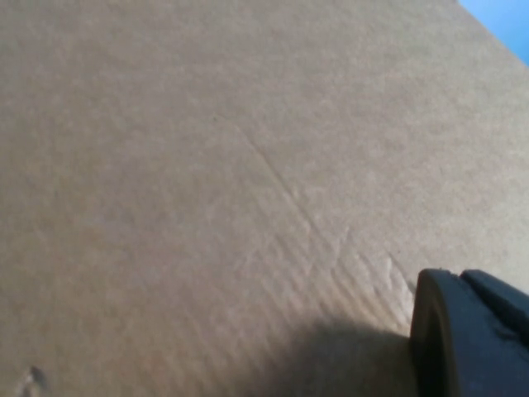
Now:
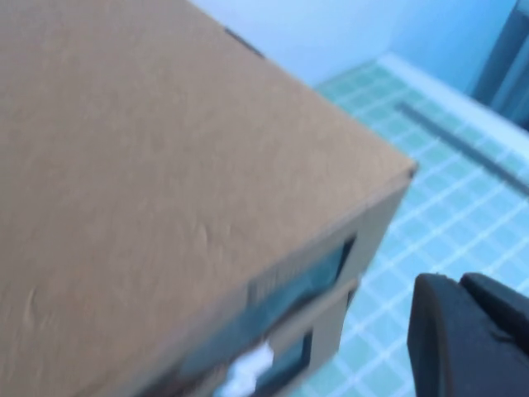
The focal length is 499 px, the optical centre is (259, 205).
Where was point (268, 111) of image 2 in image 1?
[477, 82]
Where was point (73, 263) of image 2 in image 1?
[147, 309]
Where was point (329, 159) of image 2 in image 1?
out of view
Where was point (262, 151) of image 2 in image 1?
[485, 148]
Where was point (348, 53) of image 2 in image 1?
hidden
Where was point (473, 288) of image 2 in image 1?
on the gripper
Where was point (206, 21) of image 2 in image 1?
out of view
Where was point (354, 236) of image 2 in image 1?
out of view
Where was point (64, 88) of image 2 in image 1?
out of view
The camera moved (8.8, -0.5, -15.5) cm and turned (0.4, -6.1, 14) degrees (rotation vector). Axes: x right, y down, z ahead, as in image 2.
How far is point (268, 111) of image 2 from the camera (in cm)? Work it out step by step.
Match in image 1: (477, 82)
Lens distortion: small
Without the rotation = (477, 82) rotated by (-0.4, 6.1, -14) degrees = (504, 21)
Shift in x = 504 − 268 = 236 px
Pixels from centre = 504 − 259 = 245 px
Depth = (focal length × move right − pixels from centre × move ahead) / shift = (499 × 8.8 − 245 × (-15.5)) / 236 = (4391.2 − (-3797.5)) / 236 = 8188.7 / 236 = 34.7 cm
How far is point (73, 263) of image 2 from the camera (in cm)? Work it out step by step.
Match in image 1: (147, 309)
Lens distortion: small
Without the rotation = (147, 309) rotated by (-0.4, 6.1, -14) degrees = (229, 328)
Shift in x = 229 − 73 = 156 px
Pixels from centre = 229 − 259 = -30 px
Depth = (focal length × move right − pixels from centre × move ahead) / shift = (499 × 8.8 − (-30) × (-15.5)) / 156 = (4391.2 − 465) / 156 = 3926.2 / 156 = 25.2 cm
